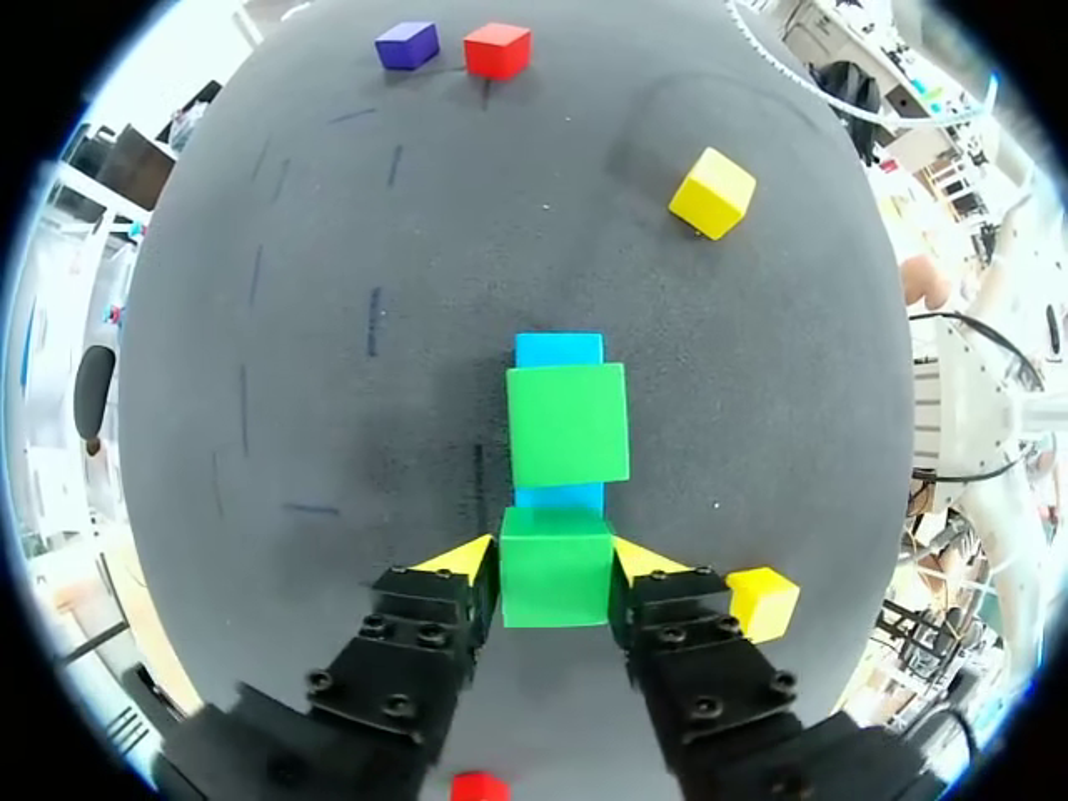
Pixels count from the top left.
How wide is the green cube near column 564, row 409 where the fingers would close on it, in inches? Answer in a sentence.
=> The real width of the green cube near column 564, row 409 is roughly 1.1in.
How far apart are the green cube near column 564, row 409 and the yellow cube near column 713, row 196 in real space, point to point, in inches? Answer in a sentence.
=> The actual distance between the green cube near column 564, row 409 and the yellow cube near column 713, row 196 is close to 4.9in.
